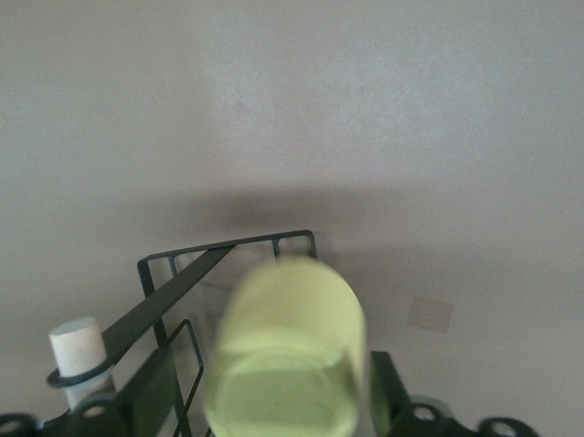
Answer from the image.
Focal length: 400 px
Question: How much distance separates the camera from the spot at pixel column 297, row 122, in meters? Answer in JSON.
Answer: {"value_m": 0.277}

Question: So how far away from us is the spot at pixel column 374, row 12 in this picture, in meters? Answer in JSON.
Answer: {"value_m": 0.260}

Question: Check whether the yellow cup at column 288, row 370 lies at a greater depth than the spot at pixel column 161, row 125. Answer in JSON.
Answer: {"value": false}

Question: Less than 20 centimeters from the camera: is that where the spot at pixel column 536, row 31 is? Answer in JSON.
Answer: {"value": false}

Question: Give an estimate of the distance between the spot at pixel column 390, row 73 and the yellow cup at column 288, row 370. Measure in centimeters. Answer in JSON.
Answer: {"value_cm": 20.5}

